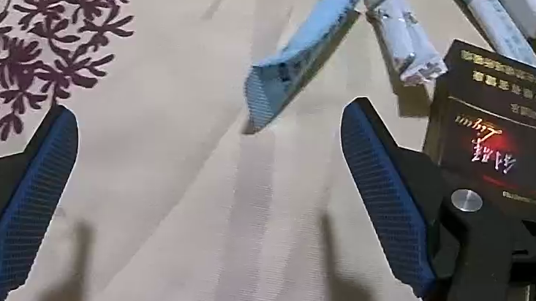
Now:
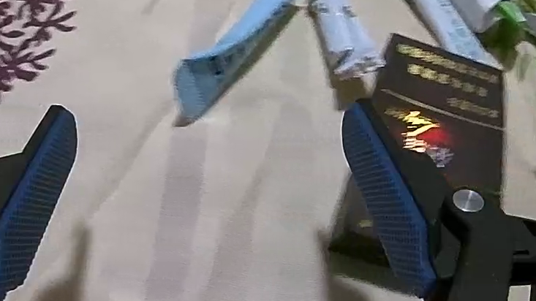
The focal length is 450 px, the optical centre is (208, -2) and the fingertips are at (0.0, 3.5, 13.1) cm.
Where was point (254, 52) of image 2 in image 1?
[319, 59]
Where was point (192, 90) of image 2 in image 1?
[261, 98]
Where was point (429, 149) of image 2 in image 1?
[492, 155]
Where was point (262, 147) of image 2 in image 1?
[327, 155]
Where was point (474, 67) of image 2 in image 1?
[532, 73]
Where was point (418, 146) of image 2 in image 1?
[481, 152]
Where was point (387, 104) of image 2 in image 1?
[455, 111]
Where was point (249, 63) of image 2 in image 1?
[314, 69]
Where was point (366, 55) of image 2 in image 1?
[429, 62]
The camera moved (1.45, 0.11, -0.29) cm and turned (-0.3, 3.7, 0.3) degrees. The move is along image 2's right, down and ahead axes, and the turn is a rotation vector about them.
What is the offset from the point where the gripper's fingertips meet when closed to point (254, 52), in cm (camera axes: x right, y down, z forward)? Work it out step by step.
In image 1: (319, 59)
Lens distortion: small
Corrected for the turn = (319, 59) rotated by (0.3, -3.7, -0.3) degrees = (289, 55)
Parallax in x = 289 - 254 = 35 px
Pixels from centre = 289 - 208 = 81 px
Depth = (focal length · move right - pixels from centre · move ahead) / parallax = (450 · 1.45 - 81 · (-0.29)) / 35 = (652.5 - (-23.49)) / 35 = 675.99 / 35 = 19.3 cm
Right of the camera = (x - centre x) · depth / focal length = (254 - 208) · 19.3 / 450 = 2.0 cm
Down from the camera = (y - centre y) · depth / focal length = (52 - (-2)) · 19.3 / 450 = 2.3 cm
Offset = (right, down, depth) - fingertips = (2.0, 2.3, 19.3) - (0.0, 3.5, 13.1) = (2.0, -1.2, 6.2) cm
Between the fingers? no
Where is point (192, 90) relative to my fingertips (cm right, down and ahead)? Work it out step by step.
In image 1: (261, 98)
Lens distortion: small
Corrected for the turn = (261, 98) rotated by (0.3, -3.7, -0.3) degrees = (232, 95)
Parallax in x = 232 - 192 = 40 px
Pixels from centre = 232 - 208 = 24 px
Depth = (focal length · move right - pixels from centre · move ahead) / parallax = (450 · 1.45 - 24 · (-0.29)) / 40 = (652.5 - (-6.96)) / 40 = 659.46 / 40 = 16.5 cm
Right of the camera = (x - centre x) · depth / focal length = (192 - 208) · 16.5 / 450 = -0.6 cm
Down from the camera = (y - centre y) · depth / focal length = (90 - (-2)) · 16.5 / 450 = 3.4 cm
Offset = (right, down, depth) - fingertips = (-0.6, 3.4, 16.5) - (0.0, 3.5, 13.1) = (-0.6, -0.1, 3.4) cm
Between the fingers? no
